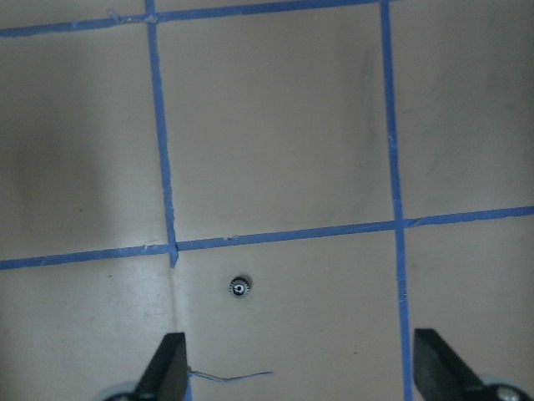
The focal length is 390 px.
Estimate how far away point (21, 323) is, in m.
0.420
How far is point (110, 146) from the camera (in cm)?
40.9
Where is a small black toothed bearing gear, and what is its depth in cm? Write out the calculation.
Location: (239, 286)
Opposite edges: (232, 294), (246, 279)
Size in the image = √((246 − 232)² + (294 − 279)²) = 21 px
Physical size ≈ 2.2 cm
Depth = focal length × physical size / size in the image = 390 × 2.2 / 21 = 40.9 cm
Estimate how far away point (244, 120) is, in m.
0.411
